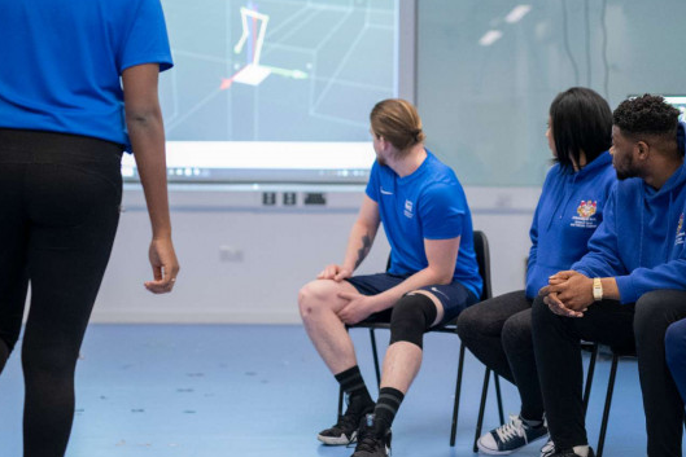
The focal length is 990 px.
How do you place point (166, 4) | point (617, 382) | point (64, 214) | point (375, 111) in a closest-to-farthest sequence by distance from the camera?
1. point (64, 214)
2. point (375, 111)
3. point (617, 382)
4. point (166, 4)

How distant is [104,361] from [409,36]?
2524 millimetres

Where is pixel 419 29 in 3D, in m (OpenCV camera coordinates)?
(0.44, -1.15, 5.69)

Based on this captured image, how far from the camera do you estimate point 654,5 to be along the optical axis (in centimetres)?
564

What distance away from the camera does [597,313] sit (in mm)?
2559

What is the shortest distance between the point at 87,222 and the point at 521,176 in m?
4.27

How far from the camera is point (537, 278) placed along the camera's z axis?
2.90m

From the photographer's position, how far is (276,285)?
578 cm

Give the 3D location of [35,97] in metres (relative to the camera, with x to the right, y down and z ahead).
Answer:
(-0.52, -0.22, 1.73)

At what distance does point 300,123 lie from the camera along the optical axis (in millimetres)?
5719

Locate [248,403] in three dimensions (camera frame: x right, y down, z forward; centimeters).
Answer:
(-34, 63, 365)

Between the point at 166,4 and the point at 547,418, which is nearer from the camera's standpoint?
the point at 547,418

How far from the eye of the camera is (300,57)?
5.73 m

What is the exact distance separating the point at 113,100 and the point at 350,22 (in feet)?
13.3

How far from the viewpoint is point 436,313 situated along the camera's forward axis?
9.83ft

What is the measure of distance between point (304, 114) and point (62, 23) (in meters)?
4.01

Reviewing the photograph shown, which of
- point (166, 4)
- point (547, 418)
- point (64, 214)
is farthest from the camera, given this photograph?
point (166, 4)

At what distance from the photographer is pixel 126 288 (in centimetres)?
577

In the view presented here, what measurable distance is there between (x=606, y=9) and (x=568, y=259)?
10.5 ft

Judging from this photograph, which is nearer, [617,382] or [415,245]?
[415,245]

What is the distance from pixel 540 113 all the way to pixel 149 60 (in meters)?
4.20

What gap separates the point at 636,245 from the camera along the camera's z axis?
8.56 ft

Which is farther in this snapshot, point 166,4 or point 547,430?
point 166,4
